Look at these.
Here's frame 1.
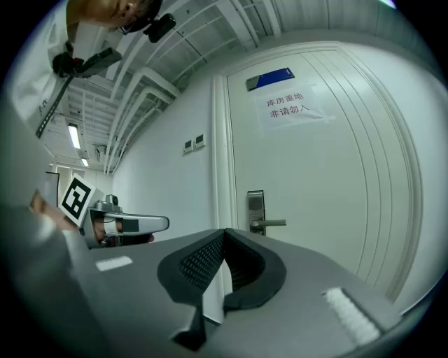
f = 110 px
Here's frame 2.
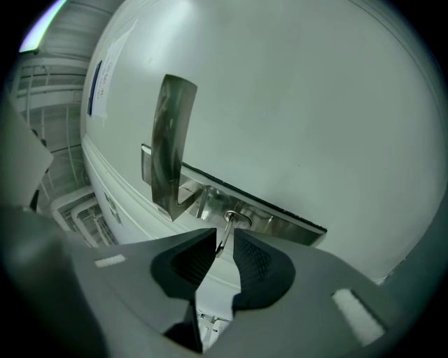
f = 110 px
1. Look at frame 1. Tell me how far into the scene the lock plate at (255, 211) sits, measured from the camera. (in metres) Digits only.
0.427
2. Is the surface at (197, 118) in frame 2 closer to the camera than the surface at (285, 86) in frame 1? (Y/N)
Y.
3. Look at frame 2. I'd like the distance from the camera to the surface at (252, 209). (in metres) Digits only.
0.128
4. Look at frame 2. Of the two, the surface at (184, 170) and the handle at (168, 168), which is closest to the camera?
handle at (168, 168)
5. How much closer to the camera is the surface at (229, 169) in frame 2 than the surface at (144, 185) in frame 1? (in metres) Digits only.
0.970
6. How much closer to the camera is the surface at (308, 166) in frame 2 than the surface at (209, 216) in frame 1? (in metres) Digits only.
0.467
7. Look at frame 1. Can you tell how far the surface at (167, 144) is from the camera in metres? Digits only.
0.878
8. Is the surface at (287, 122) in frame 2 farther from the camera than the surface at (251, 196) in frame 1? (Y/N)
N.
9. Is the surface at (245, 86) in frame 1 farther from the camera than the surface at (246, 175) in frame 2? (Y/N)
Y.
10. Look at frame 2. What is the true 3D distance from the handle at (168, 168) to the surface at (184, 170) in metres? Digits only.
0.064
